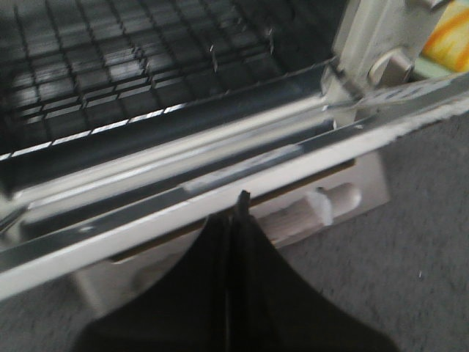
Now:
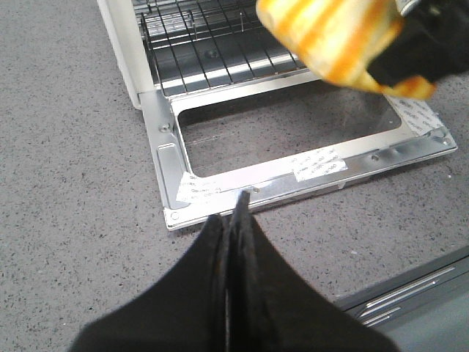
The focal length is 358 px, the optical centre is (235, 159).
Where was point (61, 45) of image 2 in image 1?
out of view
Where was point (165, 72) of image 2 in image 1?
[33, 168]
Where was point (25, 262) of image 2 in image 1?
out of view
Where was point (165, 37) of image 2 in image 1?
[37, 103]
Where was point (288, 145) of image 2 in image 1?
hidden
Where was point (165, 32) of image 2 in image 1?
[38, 94]
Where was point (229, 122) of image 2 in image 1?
hidden
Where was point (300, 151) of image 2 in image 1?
hidden
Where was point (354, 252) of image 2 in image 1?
out of view
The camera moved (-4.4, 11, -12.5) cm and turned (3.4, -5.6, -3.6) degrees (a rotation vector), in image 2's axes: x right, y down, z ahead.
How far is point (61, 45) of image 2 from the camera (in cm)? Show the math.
Match in image 1: out of view, so can't triangulate
Estimated depth ≈ 50.4 cm
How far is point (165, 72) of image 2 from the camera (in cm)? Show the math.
Match in image 1: (33, 168)
Lens distortion: small
Without the rotation = (33, 168) rotated by (-3.4, 5.6, 3.6) degrees = (76, 177)
Parallax in y = 177 - 72 = 105 px
Pixels from centre = 177 - 159 = 18 px
Depth = (focal length * move down - pixels from centre * move ahead) / parallax = (358 * 11 - 18 * (-12.5)) / 105 = (3938 - (-225)) / 105 = 4163 / 105 = 39.6 cm
